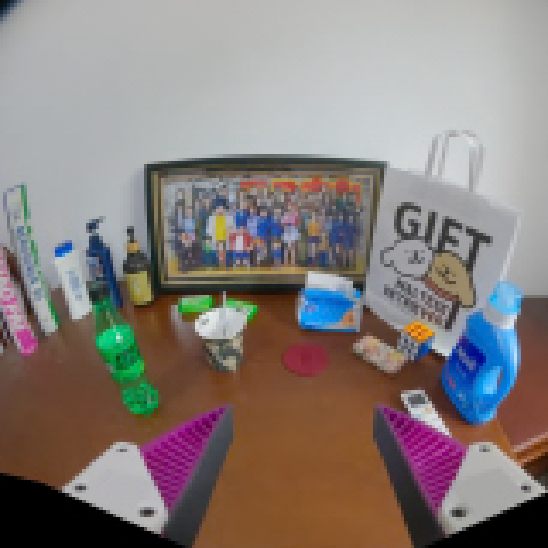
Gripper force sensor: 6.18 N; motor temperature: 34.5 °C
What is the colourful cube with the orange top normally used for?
It is a puzzle that people twist to match up the colours on each side.
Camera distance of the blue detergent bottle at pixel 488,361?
37 centimeters.
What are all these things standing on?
They are on a brown wooden table against a plain, light-coloured wall.
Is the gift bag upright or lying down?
Upright
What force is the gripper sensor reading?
6.18 N
